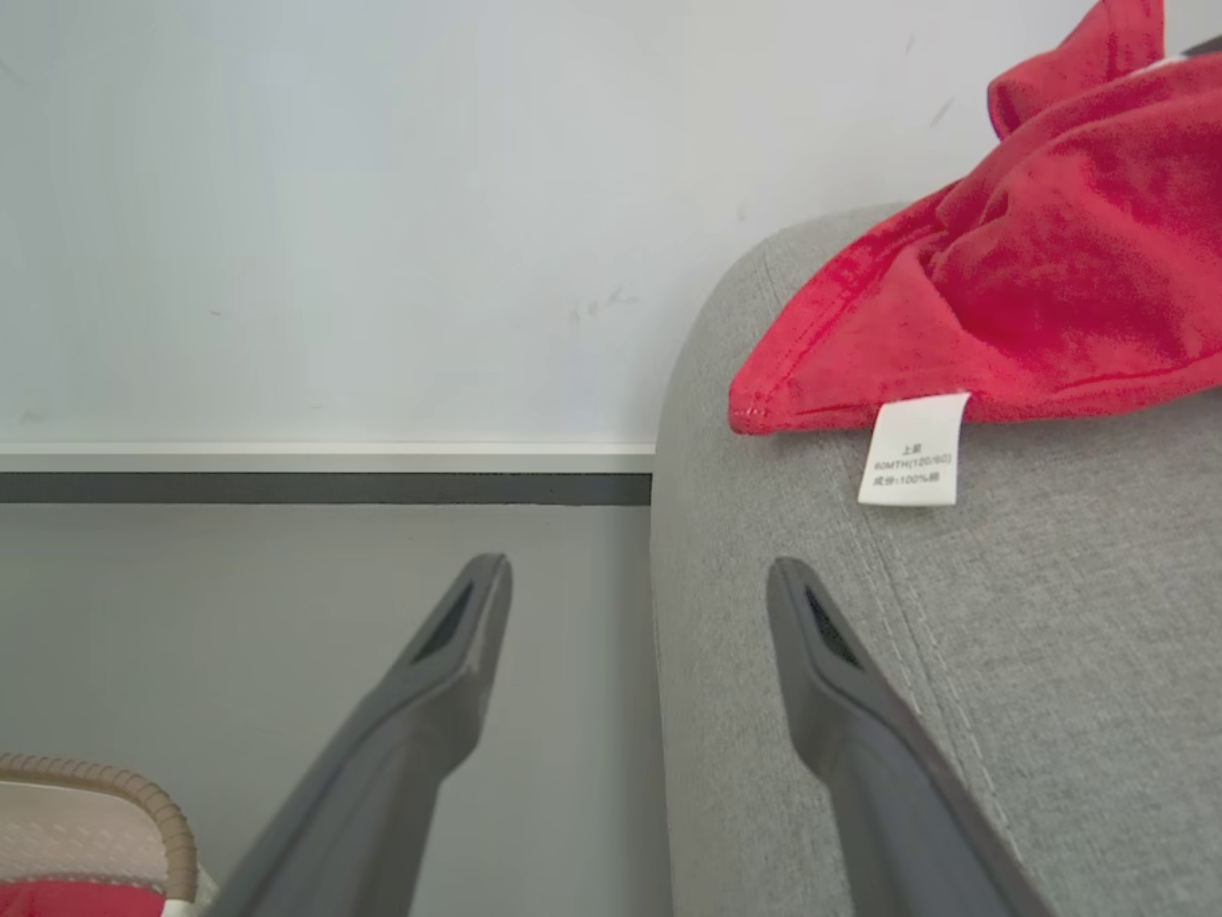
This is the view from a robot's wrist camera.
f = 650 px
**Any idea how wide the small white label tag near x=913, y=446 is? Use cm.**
2.2 cm.

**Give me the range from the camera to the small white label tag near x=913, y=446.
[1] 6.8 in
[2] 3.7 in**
1

